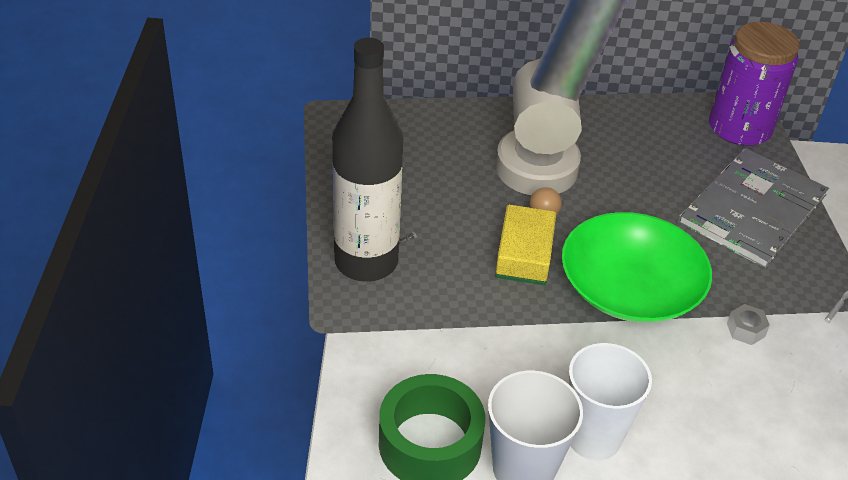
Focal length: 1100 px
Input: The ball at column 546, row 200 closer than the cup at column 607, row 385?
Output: no
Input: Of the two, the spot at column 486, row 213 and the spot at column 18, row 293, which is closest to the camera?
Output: the spot at column 486, row 213
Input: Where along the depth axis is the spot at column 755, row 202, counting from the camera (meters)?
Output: 1.38 m
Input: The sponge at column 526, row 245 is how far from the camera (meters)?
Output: 1.28 m
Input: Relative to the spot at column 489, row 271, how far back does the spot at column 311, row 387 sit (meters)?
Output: 0.63 m
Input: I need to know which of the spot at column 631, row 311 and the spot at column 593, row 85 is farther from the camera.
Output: the spot at column 593, row 85
